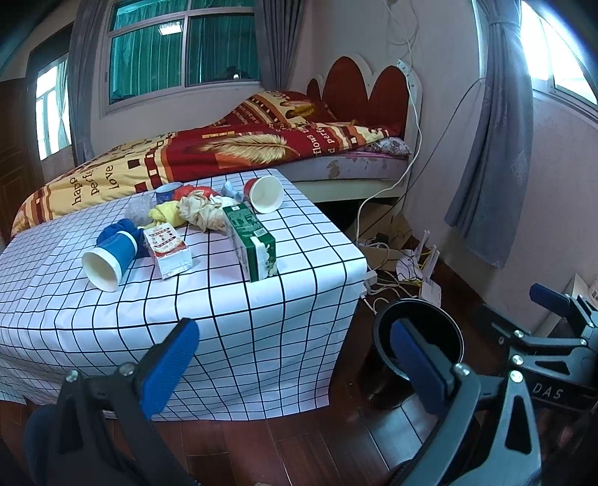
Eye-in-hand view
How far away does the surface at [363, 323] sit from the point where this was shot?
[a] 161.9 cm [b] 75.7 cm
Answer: [b]
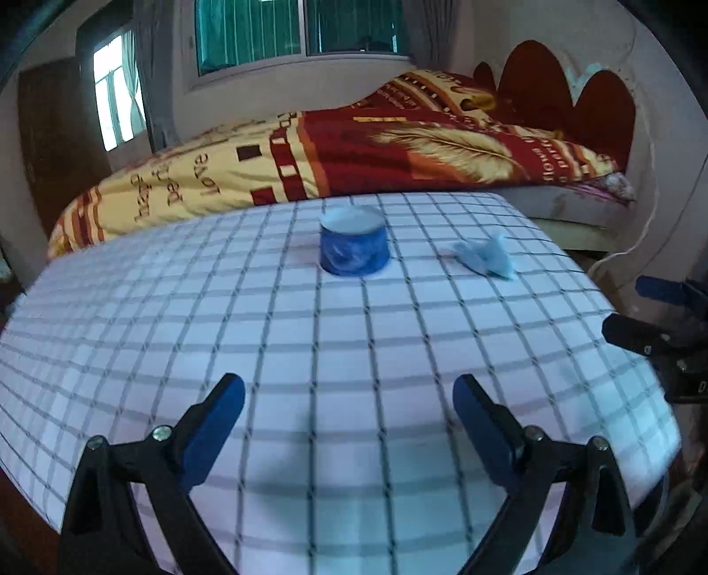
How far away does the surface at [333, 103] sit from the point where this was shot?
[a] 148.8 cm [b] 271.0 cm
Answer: [a]
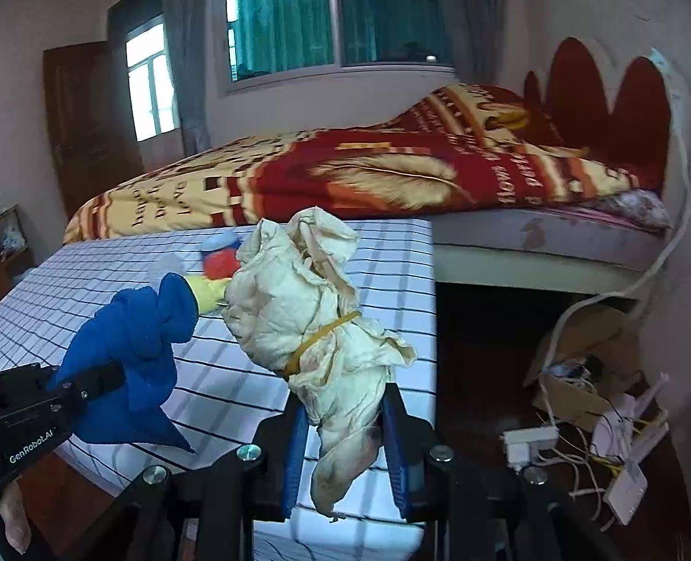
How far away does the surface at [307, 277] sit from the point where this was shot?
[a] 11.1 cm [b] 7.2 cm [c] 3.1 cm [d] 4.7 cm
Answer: [a]
